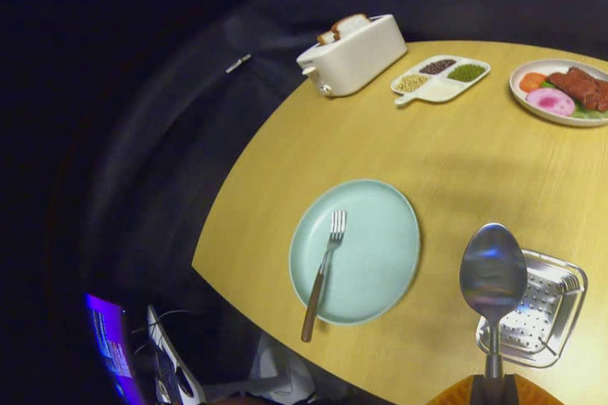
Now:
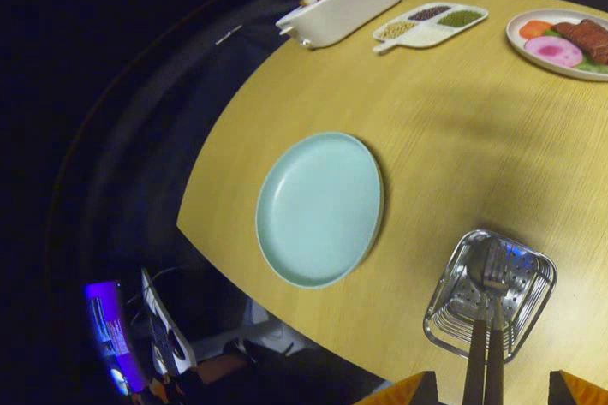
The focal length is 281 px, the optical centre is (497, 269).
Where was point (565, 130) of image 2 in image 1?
[569, 175]
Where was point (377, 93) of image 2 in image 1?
[402, 148]
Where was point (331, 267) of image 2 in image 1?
[368, 305]
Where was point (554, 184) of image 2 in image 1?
[567, 221]
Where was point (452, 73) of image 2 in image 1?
[467, 130]
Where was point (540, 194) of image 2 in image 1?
[556, 230]
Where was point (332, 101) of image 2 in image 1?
[359, 154]
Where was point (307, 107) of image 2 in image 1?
[334, 158]
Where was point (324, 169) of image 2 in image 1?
[358, 214]
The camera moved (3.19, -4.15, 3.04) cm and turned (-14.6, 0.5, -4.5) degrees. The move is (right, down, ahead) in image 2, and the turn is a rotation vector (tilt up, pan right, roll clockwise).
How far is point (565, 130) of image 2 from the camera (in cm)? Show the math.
In image 1: (569, 175)
Lens distortion: too large to triangulate
Depth ≈ 27.2 cm
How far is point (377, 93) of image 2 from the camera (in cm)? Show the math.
In image 1: (402, 148)
Lens distortion: too large to triangulate
Depth ≈ 27.6 cm
